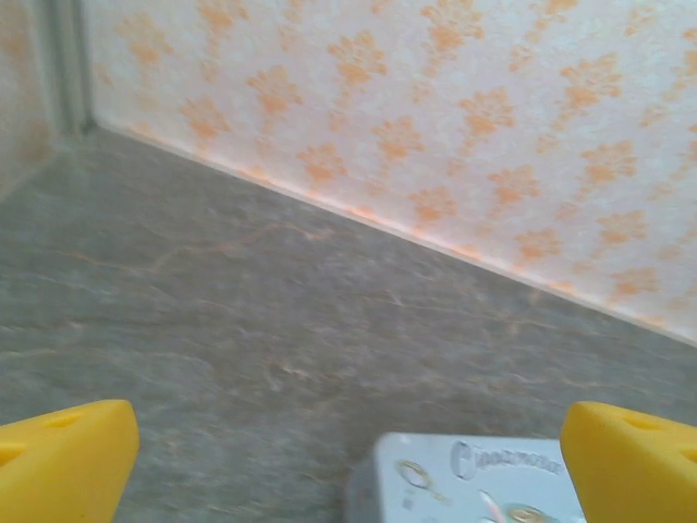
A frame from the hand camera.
the tin at (468, 479) range from camera:
25cm
the surface at (313, 58) camera distance:
43cm
the surface at (359, 435) distance from lens:
33cm
the surface at (686, 267) depth from viewpoint:
52cm
the surface at (669, 258) depth value:
52cm
depth to the surface at (535, 348):
46cm
range to the surface at (24, 235):
36cm
3D dist the tin at (468, 479) to the surface at (313, 58):
39cm
